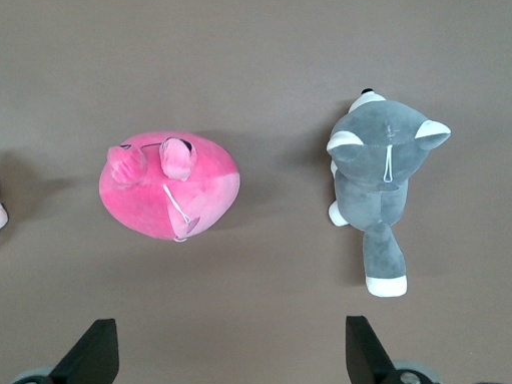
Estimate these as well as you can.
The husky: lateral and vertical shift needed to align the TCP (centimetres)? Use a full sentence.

To center the husky on the tool axis, the gripper moves 16.1 centimetres right and 3.2 centimetres up.

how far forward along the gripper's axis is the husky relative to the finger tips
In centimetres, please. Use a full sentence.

The fingertips would draw even with the husky after a forward move of 30.2 centimetres.

